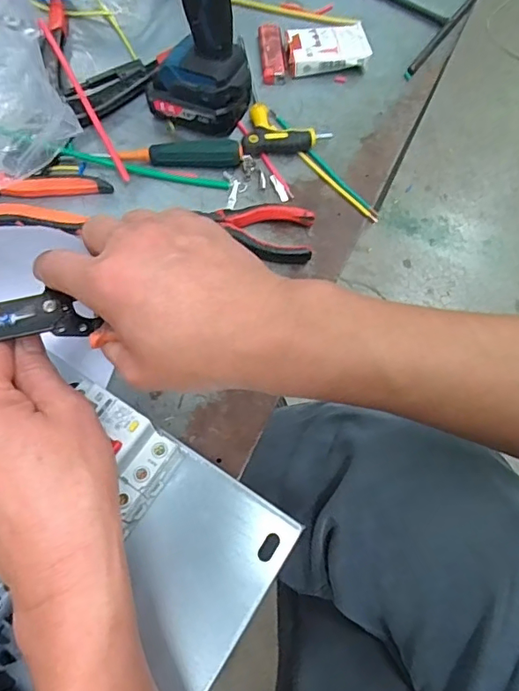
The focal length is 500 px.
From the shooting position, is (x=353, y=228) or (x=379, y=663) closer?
(x=379, y=663)

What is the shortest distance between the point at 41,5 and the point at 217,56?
0.822 feet

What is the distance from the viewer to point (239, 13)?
580mm

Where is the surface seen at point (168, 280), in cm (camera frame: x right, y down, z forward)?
(-4.4, -3.2, 24.2)

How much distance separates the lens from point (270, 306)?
0.789ft

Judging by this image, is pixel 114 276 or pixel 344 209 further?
pixel 344 209

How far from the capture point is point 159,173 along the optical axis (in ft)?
1.551

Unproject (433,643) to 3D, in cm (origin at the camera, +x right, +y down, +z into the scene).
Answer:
(11.4, 19.4, 32.4)

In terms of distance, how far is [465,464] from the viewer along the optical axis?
317mm

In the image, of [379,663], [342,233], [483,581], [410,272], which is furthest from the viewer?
[410,272]

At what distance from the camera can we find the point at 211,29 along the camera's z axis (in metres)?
0.428

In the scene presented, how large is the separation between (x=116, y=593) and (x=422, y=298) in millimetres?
1061

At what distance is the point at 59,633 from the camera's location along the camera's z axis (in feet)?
0.700

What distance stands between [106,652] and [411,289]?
3.542ft

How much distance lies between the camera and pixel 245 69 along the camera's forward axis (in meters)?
0.469

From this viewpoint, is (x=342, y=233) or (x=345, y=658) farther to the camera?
(x=342, y=233)

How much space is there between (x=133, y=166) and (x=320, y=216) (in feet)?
0.602

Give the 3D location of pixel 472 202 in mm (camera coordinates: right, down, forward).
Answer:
(556, -375, 1295)

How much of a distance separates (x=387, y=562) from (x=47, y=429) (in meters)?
0.234

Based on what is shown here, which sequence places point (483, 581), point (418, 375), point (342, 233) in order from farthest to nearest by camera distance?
point (342, 233) → point (483, 581) → point (418, 375)

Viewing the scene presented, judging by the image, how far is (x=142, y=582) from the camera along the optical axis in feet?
1.065

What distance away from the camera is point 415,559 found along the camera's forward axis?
1.039ft

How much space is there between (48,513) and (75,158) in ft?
1.197
